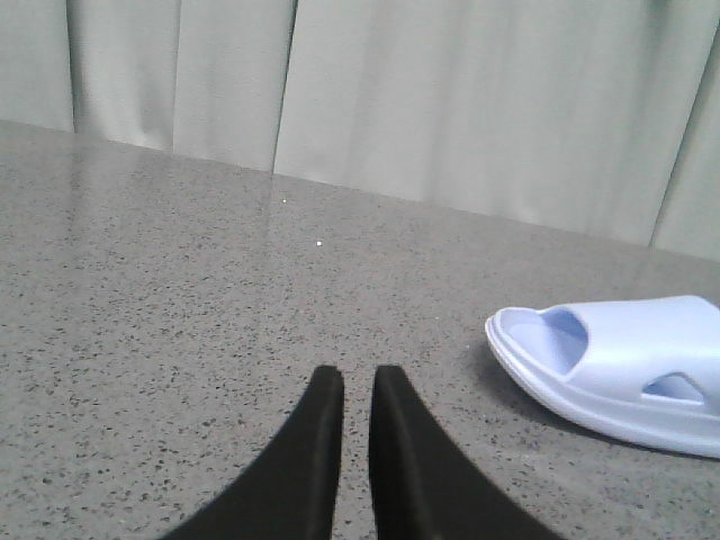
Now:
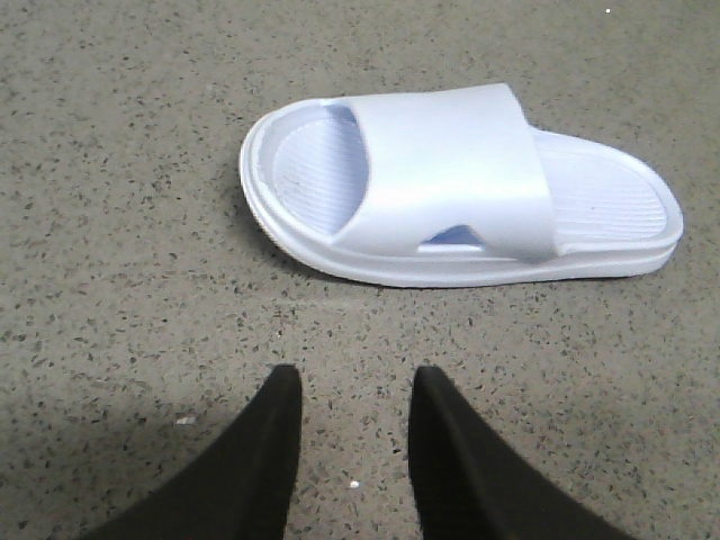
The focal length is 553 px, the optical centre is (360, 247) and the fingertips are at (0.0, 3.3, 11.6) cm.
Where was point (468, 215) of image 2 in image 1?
[682, 363]
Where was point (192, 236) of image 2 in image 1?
[449, 385]
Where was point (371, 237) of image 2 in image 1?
[599, 376]
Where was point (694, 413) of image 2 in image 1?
out of view
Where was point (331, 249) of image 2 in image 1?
[565, 386]
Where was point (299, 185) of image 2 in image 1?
[531, 348]
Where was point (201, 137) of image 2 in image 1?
[448, 336]
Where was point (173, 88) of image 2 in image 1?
[426, 311]
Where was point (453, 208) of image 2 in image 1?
[668, 359]
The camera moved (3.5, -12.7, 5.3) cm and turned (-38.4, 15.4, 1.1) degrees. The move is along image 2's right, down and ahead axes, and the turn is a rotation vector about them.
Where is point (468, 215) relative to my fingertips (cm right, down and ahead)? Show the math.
In image 1: (682, 363)
Lens distortion: small
With the camera's turn undone = (682, 363) rotated by (38.4, -15.4, -1.1) degrees = (520, -28)
Parallax in y = -28 - 215 = -243 px
Pixels from centre = -28 - 247 = -275 px
Depth = (focal length * move down - pixels from centre * move ahead) / parallax = (553 * (-12.7) - (-275) * 5.3) / (-243) = (-7023.1 - (-1457.5)) / (-243) = -5565.6 / (-243) = 22.9 cm
Right of the camera = (x - centre x) * depth / focal length = (468 - 360) * 22.9 / 553 = 4.5 cm
Down from the camera = (y - centre y) * depth / focal length = (215 - 247) * 22.9 / 553 = -1.3 cm
From the fingertips = (right, down, depth) - fingertips = (4.5, -1.3, 22.9) - (0.0, 3.3, 11.6) = (4.5, -4.6, 11.3) cm
Between the fingers? no
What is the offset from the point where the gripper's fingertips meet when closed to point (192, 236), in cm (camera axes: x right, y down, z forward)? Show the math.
In image 1: (449, 385)
Lens distortion: small
With the camera's turn undone = (449, 385) rotated by (38.4, -15.4, -1.1) degrees = (293, -6)
Parallax in y = -6 - 236 = -242 px
Pixels from centre = -6 - 247 = -253 px
Depth = (focal length * move down - pixels from centre * move ahead) / parallax = (553 * (-12.7) - (-253) * 5.3) / (-242) = (-7023.1 - (-1340.9)) / (-242) = -5682.2 / (-242) = 23.5 cm
Right of the camera = (x - centre x) * depth / focal length = (192 - 360) * 23.5 / 553 = -7.1 cm
Down from the camera = (y - centre y) * depth / focal length = (236 - 247) * 23.5 / 553 = -0.5 cm
From the fingertips = (right, down, depth) - fingertips = (-7.1, -0.5, 23.5) - (0.0, 3.3, 11.6) = (-7.1, -3.8, 11.9) cm
Between the fingers? no
